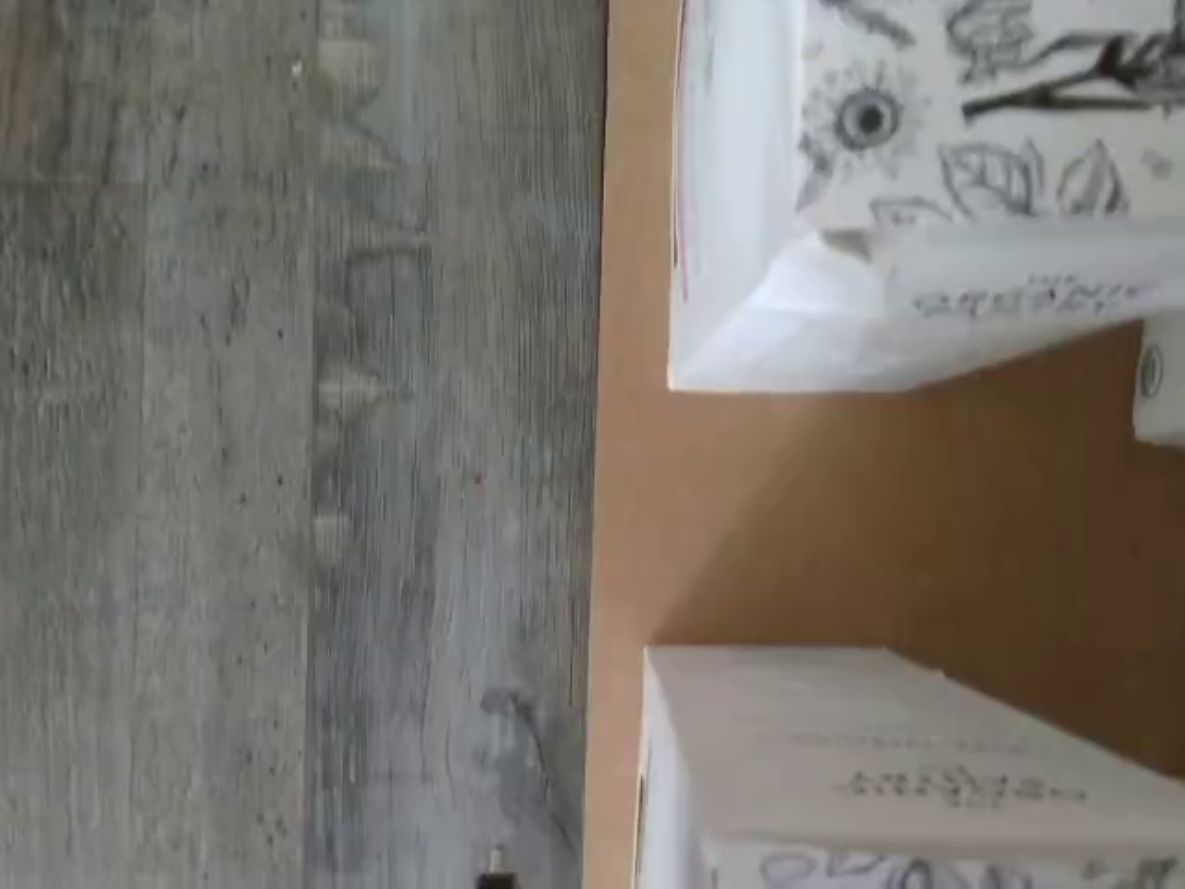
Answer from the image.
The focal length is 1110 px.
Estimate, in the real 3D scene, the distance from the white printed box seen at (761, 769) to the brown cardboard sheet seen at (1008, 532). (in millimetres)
177 millimetres
